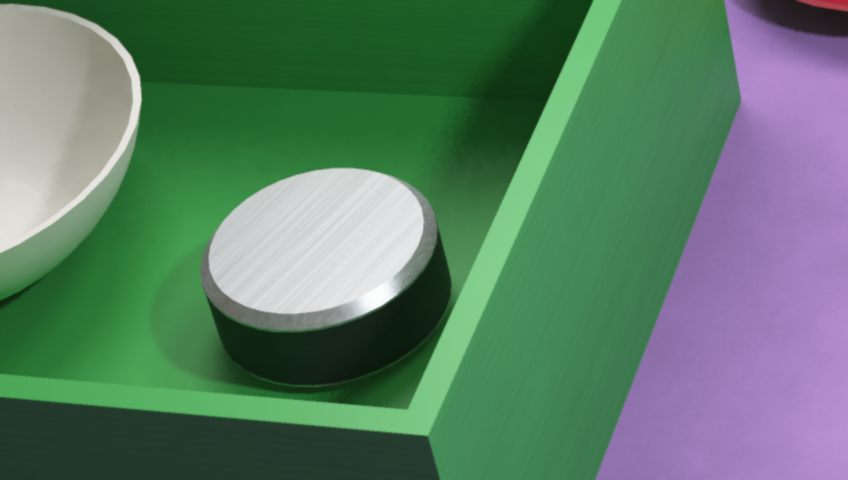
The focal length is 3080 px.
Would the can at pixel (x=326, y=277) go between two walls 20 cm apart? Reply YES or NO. YES
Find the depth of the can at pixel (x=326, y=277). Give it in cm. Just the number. 105.9
